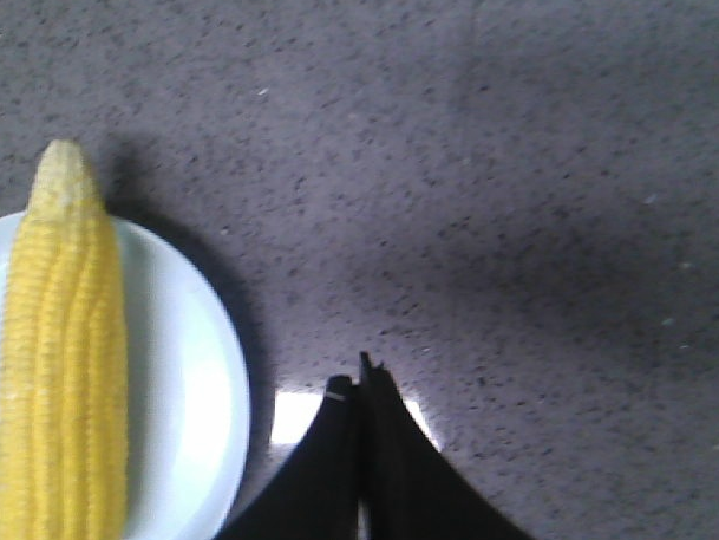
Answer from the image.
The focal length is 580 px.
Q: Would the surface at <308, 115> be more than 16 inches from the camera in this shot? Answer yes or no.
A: No.
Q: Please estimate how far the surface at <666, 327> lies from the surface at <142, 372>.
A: ~9.2 inches.
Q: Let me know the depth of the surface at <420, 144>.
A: ~10.4 inches.
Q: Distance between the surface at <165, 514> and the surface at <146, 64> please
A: ~8.3 inches.
